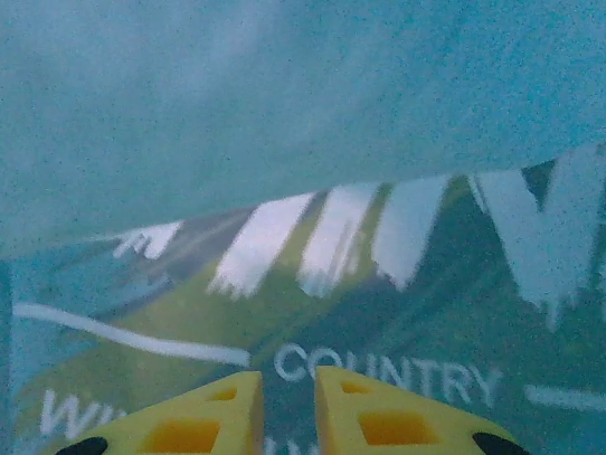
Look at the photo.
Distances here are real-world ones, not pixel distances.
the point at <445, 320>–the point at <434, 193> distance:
1.9 inches
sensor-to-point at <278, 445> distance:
5.1 inches
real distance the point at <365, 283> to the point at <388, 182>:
1.8 inches
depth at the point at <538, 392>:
5.2 inches
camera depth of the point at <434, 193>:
6.5 inches
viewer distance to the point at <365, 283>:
6.0 inches
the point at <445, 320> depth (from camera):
5.7 inches
